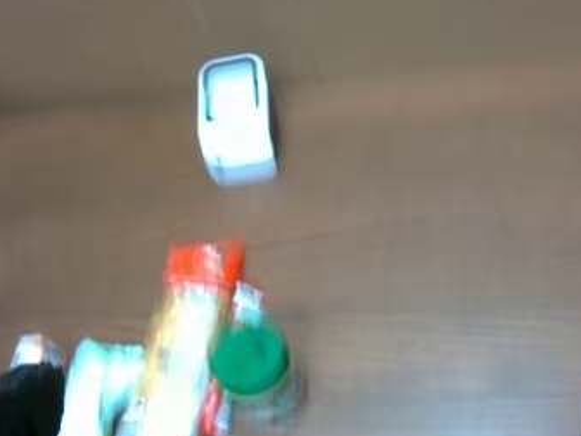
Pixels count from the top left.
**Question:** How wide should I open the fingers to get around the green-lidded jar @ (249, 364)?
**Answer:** Something like 58 mm.

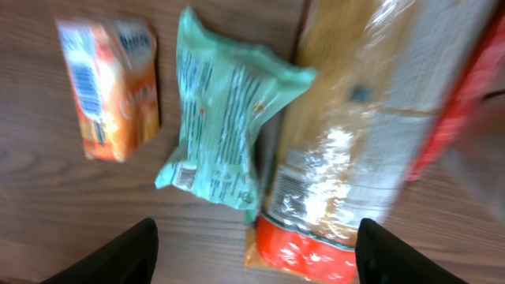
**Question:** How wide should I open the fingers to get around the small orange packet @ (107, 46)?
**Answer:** Something like 48 mm.

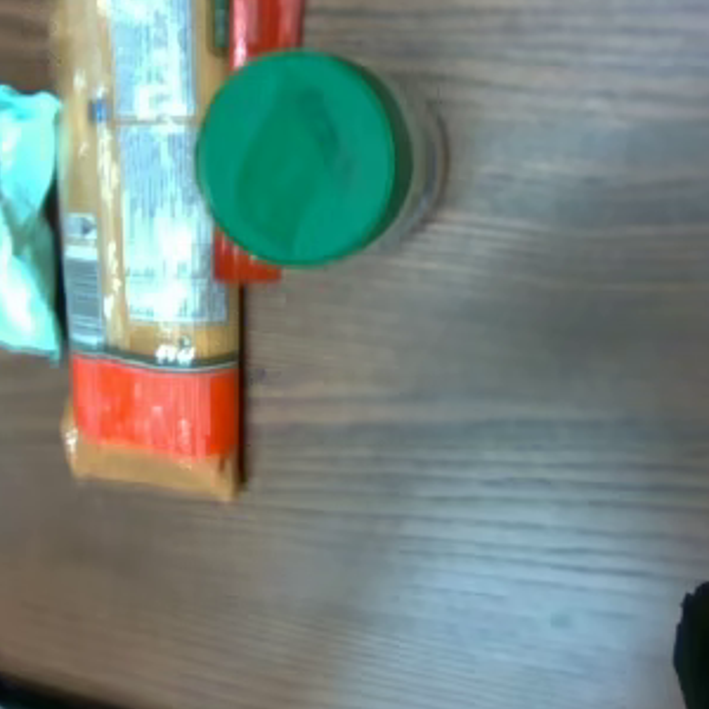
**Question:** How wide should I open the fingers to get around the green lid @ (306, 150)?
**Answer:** Something like 65 mm.

